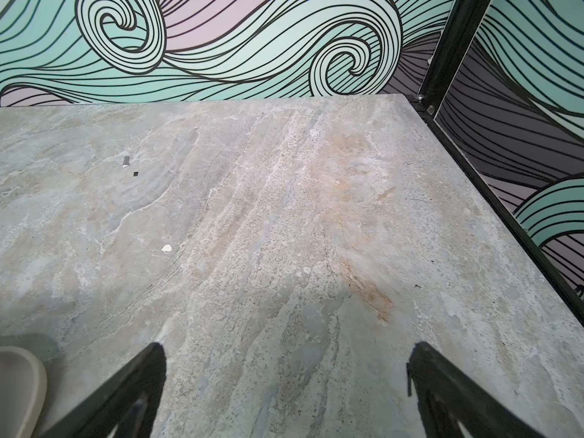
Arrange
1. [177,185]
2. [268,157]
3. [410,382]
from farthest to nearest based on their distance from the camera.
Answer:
1. [268,157]
2. [177,185]
3. [410,382]

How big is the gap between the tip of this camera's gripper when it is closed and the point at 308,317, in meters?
0.09

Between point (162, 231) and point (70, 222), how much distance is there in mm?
90

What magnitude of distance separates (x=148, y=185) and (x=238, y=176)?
0.10 meters

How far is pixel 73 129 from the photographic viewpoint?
318mm

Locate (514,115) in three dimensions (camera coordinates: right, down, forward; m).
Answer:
(0.270, -0.119, 0.306)

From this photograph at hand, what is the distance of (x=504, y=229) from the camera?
0.24 meters

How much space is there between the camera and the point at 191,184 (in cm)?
26.2

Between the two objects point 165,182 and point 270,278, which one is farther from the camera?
point 165,182

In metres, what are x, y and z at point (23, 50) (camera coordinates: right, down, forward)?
(-0.383, -0.224, 0.338)

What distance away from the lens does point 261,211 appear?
9.51 inches

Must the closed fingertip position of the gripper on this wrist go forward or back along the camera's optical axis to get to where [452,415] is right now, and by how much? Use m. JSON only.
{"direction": "back", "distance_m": 0.021}

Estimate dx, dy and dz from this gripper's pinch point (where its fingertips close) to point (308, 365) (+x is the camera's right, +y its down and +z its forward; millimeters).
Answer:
(15, 41, 68)

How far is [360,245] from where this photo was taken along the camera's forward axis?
22.2 cm

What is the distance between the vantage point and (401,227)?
0.772 feet

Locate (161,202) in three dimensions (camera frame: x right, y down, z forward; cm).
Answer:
(-13.2, -1.6, 24.5)

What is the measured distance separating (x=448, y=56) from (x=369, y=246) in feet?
1.14

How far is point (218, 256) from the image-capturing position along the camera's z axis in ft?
0.69

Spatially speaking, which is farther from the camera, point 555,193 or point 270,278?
point 555,193

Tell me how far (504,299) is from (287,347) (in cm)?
17.2

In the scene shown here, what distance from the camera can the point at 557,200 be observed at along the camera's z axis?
26.8 cm

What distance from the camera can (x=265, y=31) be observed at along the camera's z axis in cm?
35.6

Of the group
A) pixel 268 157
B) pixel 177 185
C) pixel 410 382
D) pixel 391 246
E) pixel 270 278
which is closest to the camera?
pixel 410 382

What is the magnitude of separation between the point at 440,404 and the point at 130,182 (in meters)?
0.30

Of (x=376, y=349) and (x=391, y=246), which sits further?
(x=391, y=246)

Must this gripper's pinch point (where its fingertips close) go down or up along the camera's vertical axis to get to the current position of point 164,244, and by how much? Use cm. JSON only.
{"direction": "up", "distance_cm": 2.8}

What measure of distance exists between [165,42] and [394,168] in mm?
361
